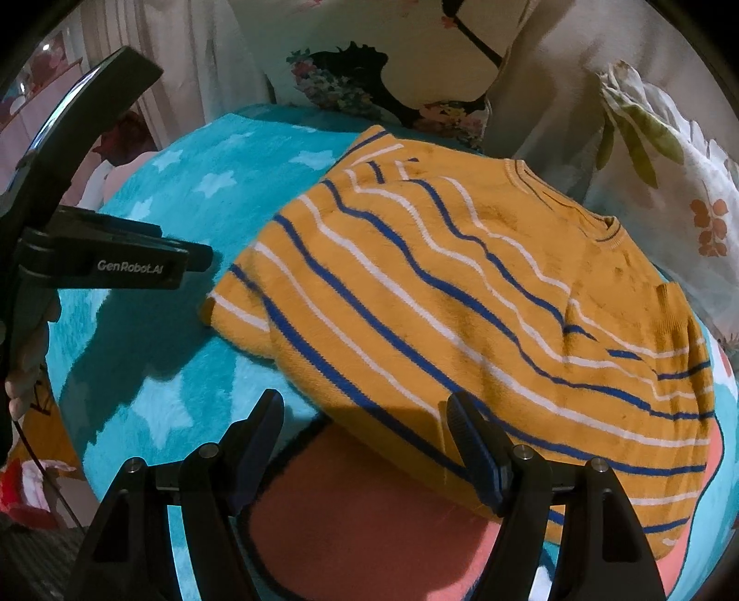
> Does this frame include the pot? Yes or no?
no
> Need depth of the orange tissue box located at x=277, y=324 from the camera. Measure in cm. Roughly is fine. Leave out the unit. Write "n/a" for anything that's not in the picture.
n/a
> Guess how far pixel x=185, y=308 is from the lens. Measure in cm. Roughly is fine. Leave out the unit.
17
